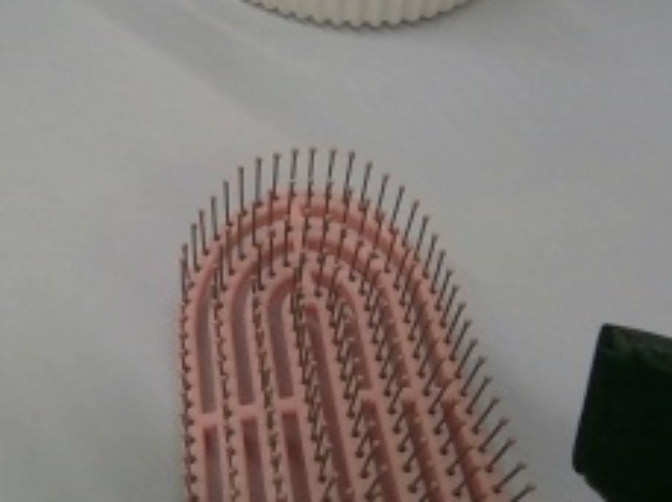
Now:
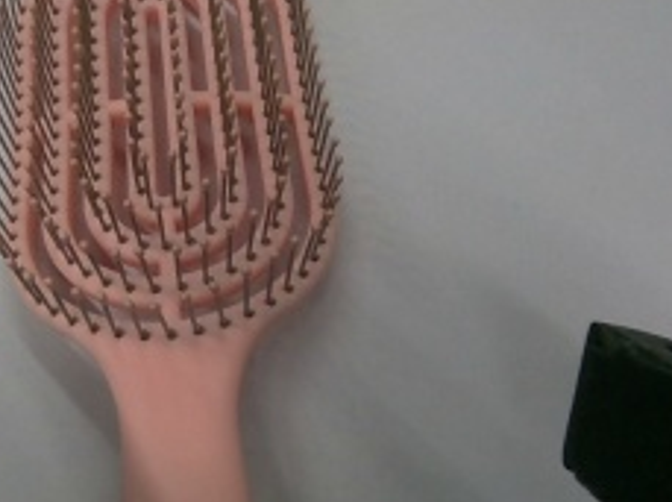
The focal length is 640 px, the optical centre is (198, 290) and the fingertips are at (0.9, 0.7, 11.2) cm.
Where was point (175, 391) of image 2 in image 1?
out of view
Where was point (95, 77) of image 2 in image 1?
[265, 370]
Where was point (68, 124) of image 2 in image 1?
[241, 419]
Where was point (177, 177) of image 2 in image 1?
[356, 484]
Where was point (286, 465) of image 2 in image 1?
out of view
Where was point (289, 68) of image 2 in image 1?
[443, 362]
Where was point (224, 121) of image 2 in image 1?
[393, 423]
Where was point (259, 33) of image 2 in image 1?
[412, 328]
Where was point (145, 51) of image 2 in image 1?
[310, 349]
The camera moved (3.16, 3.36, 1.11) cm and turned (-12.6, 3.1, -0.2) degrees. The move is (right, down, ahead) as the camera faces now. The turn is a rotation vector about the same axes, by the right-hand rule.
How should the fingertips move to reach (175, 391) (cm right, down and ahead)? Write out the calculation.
Match in image 1: out of view, so can't triangulate
Estimated depth ≈ 11.0 cm
Right of the camera = (x − centre x) × depth / focal length = (175 − 198) × 11.0 / 640 = -0.4 cm
Down from the camera = (y − centre y) × depth / focal length = (391 − 290) × 11.0 / 640 = 1.7 cm
From the fingertips = (right, down, depth) − fingertips = (-0.4, 1.7, 11.0) − (0.9, 0.7, 11.2) = (-1.3, 1.0, -0.2) cm
Between the fingers? yes
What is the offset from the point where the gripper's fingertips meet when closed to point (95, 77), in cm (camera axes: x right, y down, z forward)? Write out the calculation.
Match in image 1: (265, 370)
Lens distortion: small
With the camera's turn undone = (265, 370) rotated by (12.6, -3.1, 0.2) degrees = (230, 229)
Parallax in y = 229 − 77 = 152 px
Pixels from centre = 229 − 290 = -61 px
Depth = (focal length × move down − pixels from centre × move ahead) / parallax = (640 × 3.36 − (-61) × 1.11) / 152 = (2150.4 − (-67.71)) / 152 = 2218.11 / 152 = 14.6 cm
Right of the camera = (x − centre x) × depth / focal length = (95 − 198) × 14.6 / 640 = -2.3 cm
Down from the camera = (y − centre y) × depth / focal length = (77 − 290) × 14.6 / 640 = -4.9 cm
From the fingertips = (right, down, depth) − fingertips = (-2.3, -4.9, 14.6) − (0.9, 0.7, 11.2) = (-3.2, -5.6, 3.4) cm
Between the fingers? no
